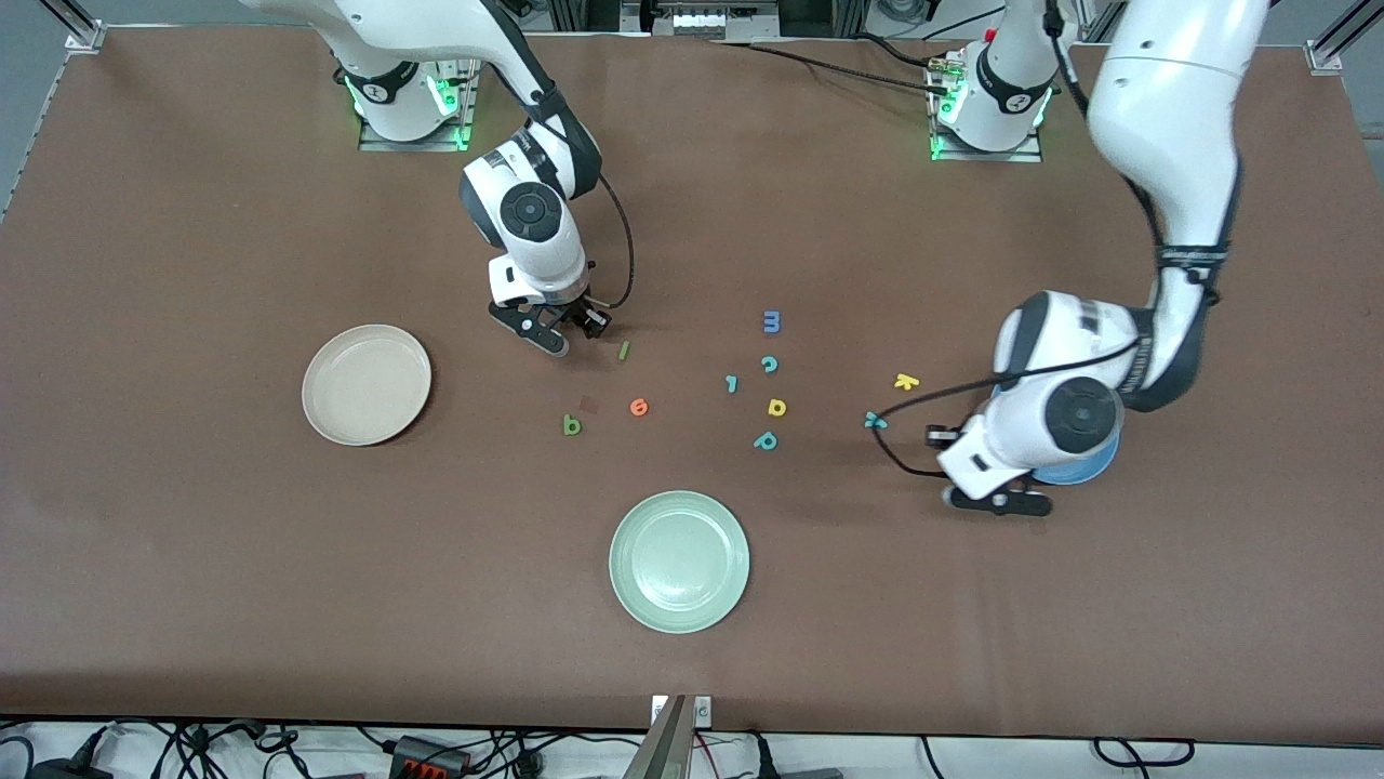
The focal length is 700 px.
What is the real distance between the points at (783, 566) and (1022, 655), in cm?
35.0
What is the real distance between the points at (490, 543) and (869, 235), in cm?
79.3
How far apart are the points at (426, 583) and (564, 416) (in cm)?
31.3
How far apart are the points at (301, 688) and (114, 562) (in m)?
0.35
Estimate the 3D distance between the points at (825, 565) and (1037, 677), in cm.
32.3
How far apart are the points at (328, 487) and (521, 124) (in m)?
0.71
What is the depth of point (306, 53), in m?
1.33
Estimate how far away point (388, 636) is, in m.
0.99
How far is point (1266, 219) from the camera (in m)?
1.21
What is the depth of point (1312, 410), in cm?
110.3
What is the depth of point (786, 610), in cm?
101.0
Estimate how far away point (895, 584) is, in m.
1.02
